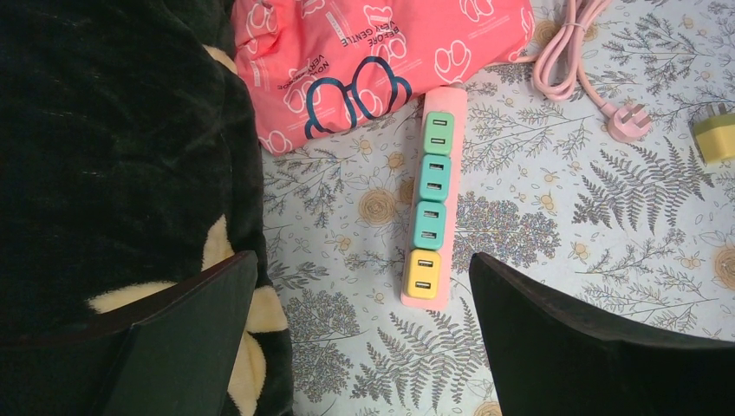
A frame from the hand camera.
Give an estimate of the overall length of the teal plug seen at (430,218). Measure in cm.
4 centimetres.
For the log: distance between the teal plug seen at (430,218) and the yellow plug seen at (715,129), in cm?
32 centimetres.
narrower than 1 centimetre, the teal plug seen at (430,218)?
No.
